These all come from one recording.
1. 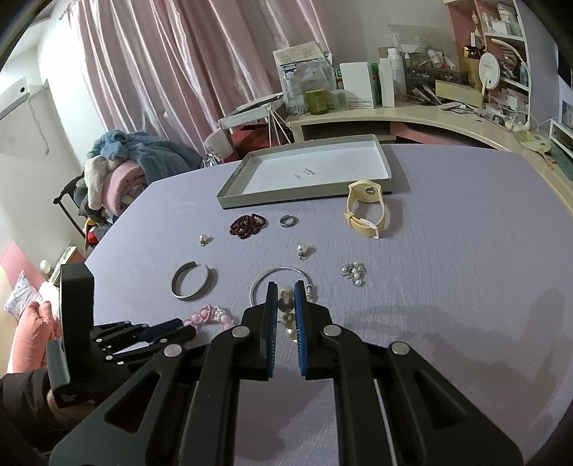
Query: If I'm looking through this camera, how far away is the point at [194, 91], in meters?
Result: Depth: 0.958m.
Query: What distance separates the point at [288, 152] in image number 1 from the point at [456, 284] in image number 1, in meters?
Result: Approximately 0.427m.
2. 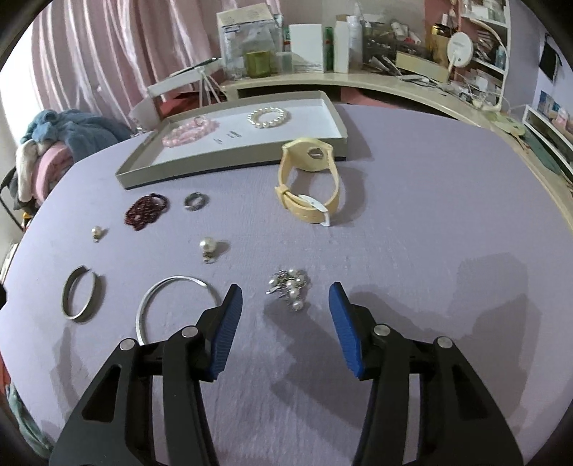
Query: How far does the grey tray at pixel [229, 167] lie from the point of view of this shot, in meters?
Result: The grey tray at pixel [229, 167] sits about 0.238m away.
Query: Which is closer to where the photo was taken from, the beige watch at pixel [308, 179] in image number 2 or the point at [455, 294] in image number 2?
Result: The point at [455, 294] in image number 2, by the look of it.
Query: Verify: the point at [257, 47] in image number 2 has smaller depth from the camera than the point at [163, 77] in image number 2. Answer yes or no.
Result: Yes
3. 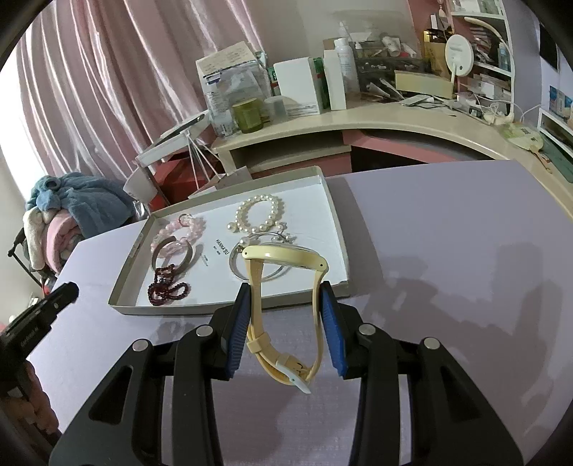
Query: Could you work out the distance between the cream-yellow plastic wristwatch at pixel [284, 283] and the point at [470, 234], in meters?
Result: About 0.213m.
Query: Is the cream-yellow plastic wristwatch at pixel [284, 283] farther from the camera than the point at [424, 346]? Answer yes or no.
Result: Yes
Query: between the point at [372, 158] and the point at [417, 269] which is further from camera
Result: The point at [372, 158] is more distant.
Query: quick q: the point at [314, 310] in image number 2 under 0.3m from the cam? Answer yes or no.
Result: Yes
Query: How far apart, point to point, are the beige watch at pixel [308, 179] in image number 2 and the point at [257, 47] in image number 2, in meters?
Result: Approximately 0.657m.
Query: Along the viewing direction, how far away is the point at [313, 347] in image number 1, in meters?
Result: Roughly 0.072m from the viewpoint.
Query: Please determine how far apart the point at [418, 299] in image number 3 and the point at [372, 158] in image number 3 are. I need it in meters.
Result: My estimate is 0.579m.
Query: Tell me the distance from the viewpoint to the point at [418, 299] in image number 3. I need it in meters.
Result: 0.160m, roughly.
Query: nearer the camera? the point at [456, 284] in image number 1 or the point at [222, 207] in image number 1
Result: The nearer one is the point at [456, 284] in image number 1.
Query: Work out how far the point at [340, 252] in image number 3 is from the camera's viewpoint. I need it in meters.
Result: Depth: 0.215m.
